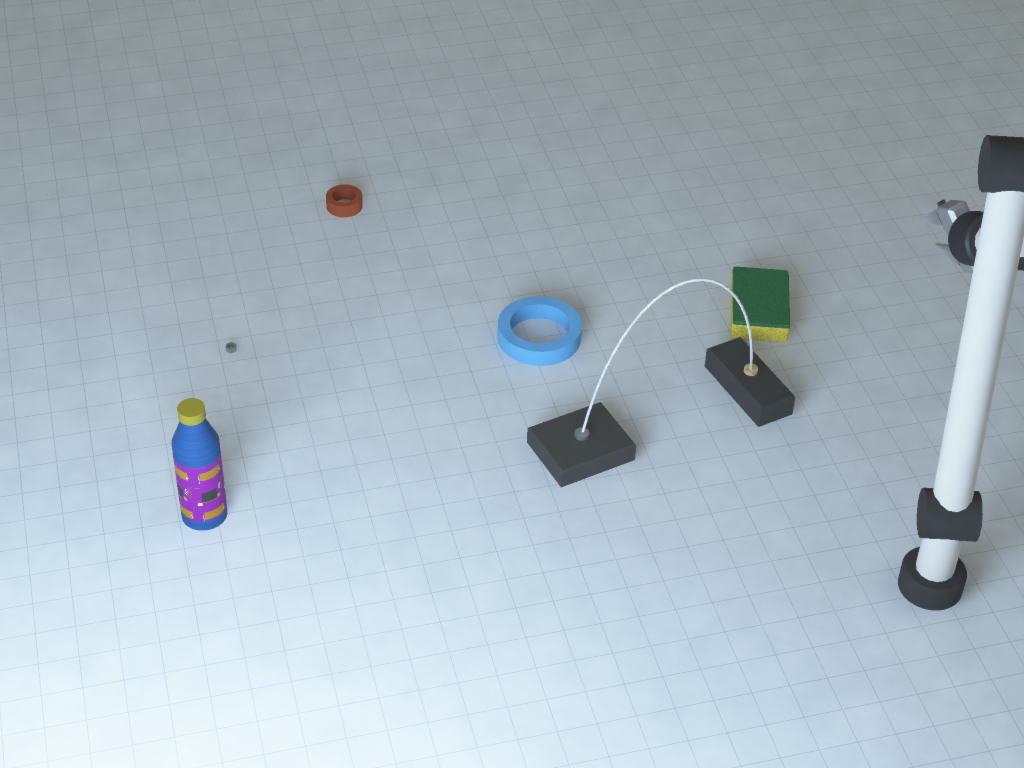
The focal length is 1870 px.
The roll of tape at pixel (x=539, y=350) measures 0.1 m across.
